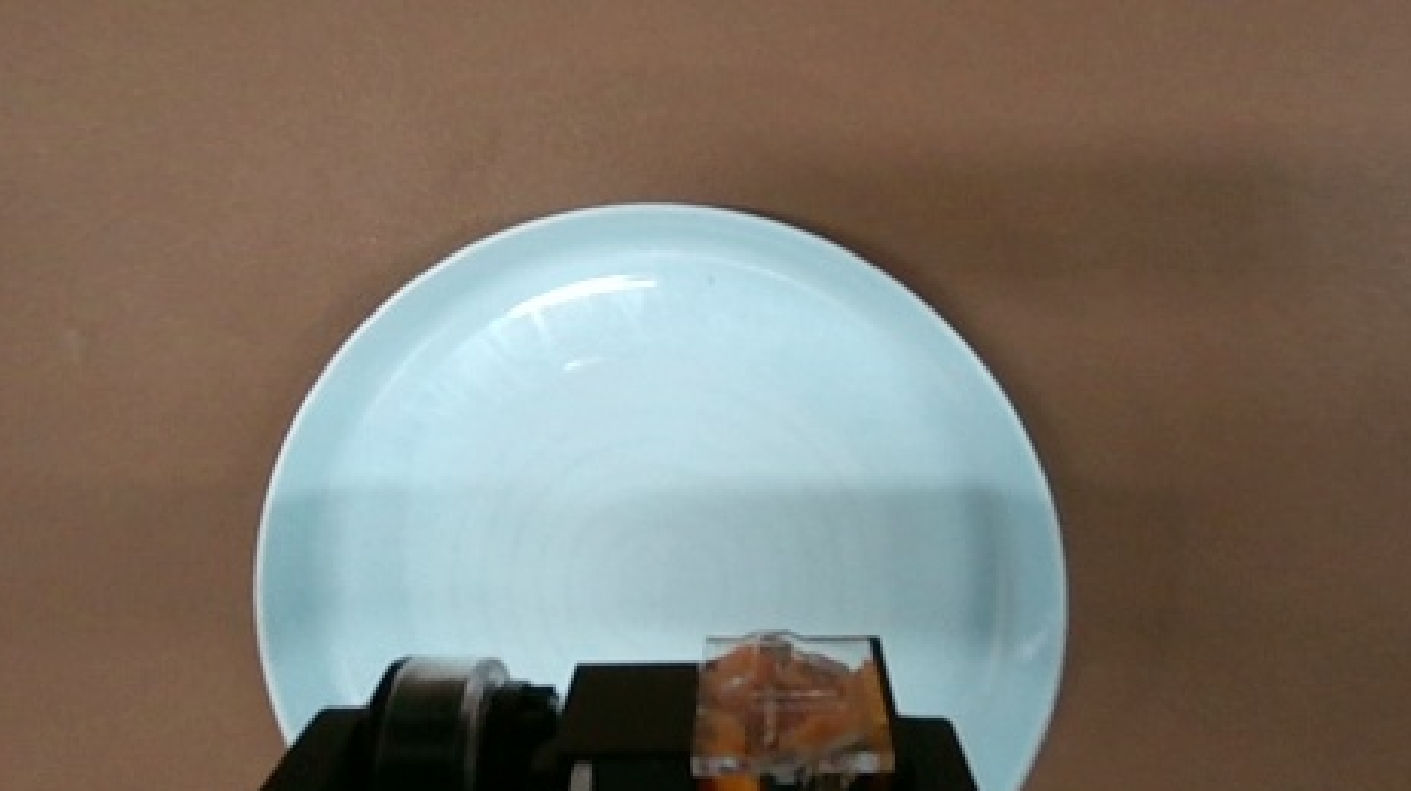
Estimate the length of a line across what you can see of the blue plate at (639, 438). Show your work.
Physical size ≈ 17.6 cm
Opposite edges: (282, 449), (1057, 532)
Apparent size = √((1057 - 282)² + (532 - 449)²) = 779 px
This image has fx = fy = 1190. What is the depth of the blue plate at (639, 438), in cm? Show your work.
Distance from the camera = focal length × physical size / apparent size = 1190 × 17.6 / 779 = 26.9 cm
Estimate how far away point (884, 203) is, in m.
0.27
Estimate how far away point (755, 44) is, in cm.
27.1
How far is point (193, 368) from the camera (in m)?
0.28
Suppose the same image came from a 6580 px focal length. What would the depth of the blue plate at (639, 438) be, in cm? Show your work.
Distance from the camera = focal length × physical size / apparent size = 6580 × 17.6 / 779 = 148.7 cm
